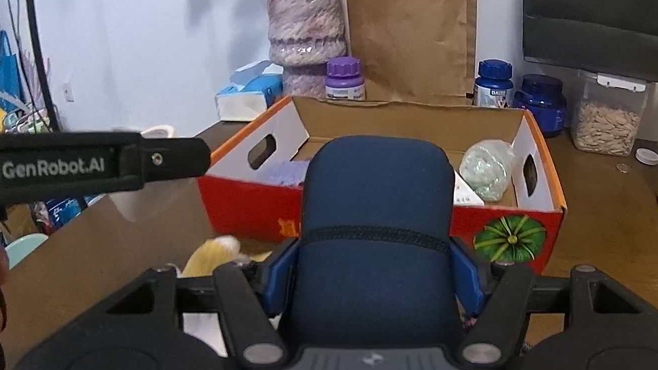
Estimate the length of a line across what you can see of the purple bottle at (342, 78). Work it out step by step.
True span ≈ 5.9 cm
Opposite edges: (326, 78), (363, 78)
Span in pixels = 363 − 326 = 37 px
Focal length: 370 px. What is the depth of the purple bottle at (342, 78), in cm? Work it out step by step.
Depth = focal length × true span / span in pixels = 370 × 5.9 / 37 = 59.0 cm
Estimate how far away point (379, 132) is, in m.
0.51
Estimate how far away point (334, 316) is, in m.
0.10
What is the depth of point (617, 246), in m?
0.31
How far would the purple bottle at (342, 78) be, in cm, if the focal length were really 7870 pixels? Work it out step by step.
Depth = focal length × true span / span in pixels = 7870 × 5.9 / 37 = 1254.9 cm
